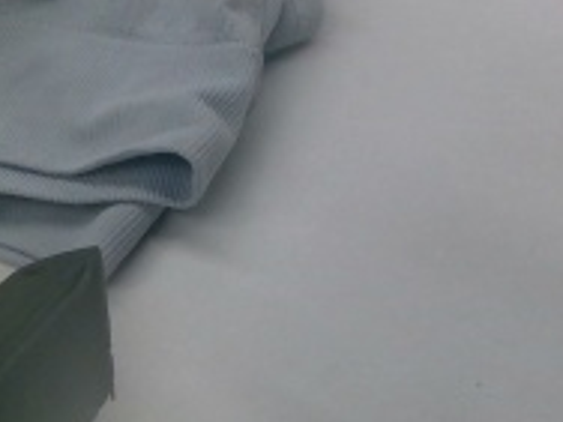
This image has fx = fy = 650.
- Does the camera see the spot at <438, 234> at a greater distance than the spot at <229, 387>? Yes or no?
- Yes
- camera to the spot at <468, 315> distance pls
- It's 15.9 cm away.
- How far does the spot at <420, 309> lie from the point of view of this shot?
- Somewhere near 16.2 cm.
- what depth is the spot at <534, 67> at
- The depth is 22.9 cm.
- Which one is closer up, the spot at <265, 94> or the spot at <498, 249>?
- The spot at <498, 249> is closer.
